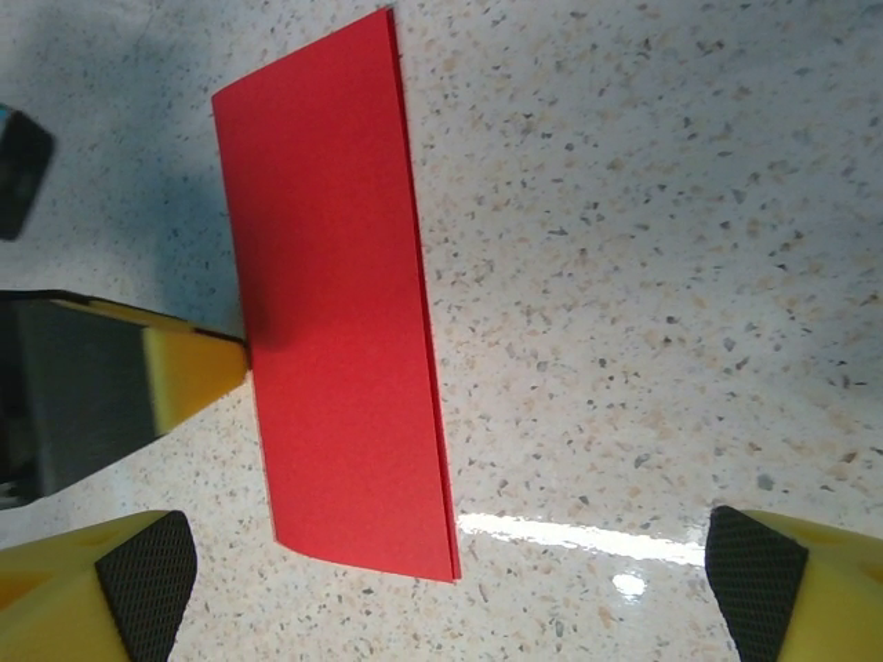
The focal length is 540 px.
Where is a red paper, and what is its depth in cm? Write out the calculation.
Location: (311, 127)
Edges: (302, 50), (366, 568)
Span in the image = √((366 - 302)² + (568 - 50)²) = 522 px
Physical span ≈ 19.6 cm
Distance = focal length · physical span / span in the image = 540 · 19.6 / 522 = 20.3 cm
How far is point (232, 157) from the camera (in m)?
0.225
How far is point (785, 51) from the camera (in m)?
0.116
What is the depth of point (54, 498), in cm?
38.3
